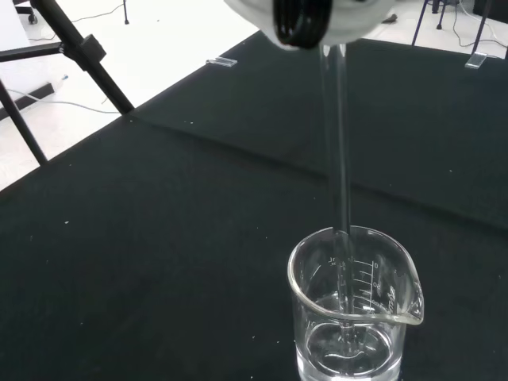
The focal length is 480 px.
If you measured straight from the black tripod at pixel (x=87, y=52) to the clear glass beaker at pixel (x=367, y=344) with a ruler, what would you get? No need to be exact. 51 centimeters
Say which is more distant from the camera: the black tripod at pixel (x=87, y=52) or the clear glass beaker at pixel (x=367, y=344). The black tripod
